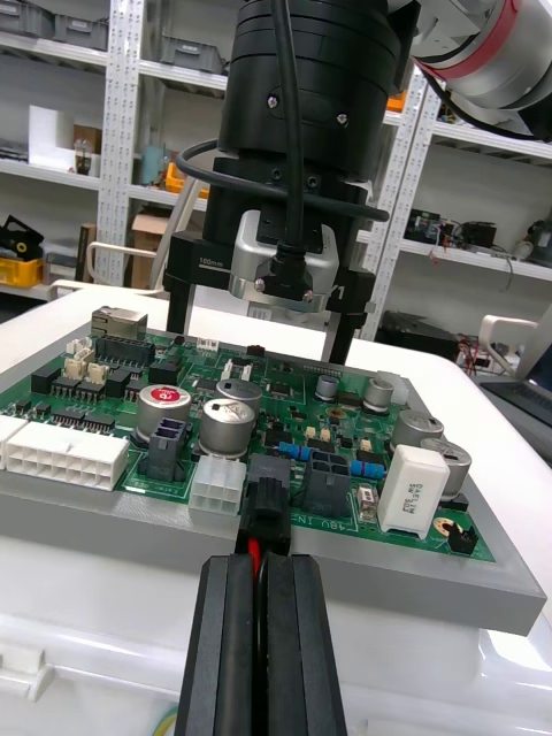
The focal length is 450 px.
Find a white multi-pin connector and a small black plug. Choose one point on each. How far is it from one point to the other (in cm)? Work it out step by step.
White multi-pin connector: pixel (62, 461), depth ≈ 13.0 cm
Small black plug: pixel (268, 507), depth ≈ 11.5 cm
Offset in the image plane ≈ 6.0 cm
Depth offset = 13.0 − 11.5 = 1.5 cm
Straight-line distance = √(offset in the image plane² + depth offset²) = √(6.0² + 1.5²) = 6.2 cm
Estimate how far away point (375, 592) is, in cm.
12.3
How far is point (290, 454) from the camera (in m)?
0.161
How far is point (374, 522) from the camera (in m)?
0.137
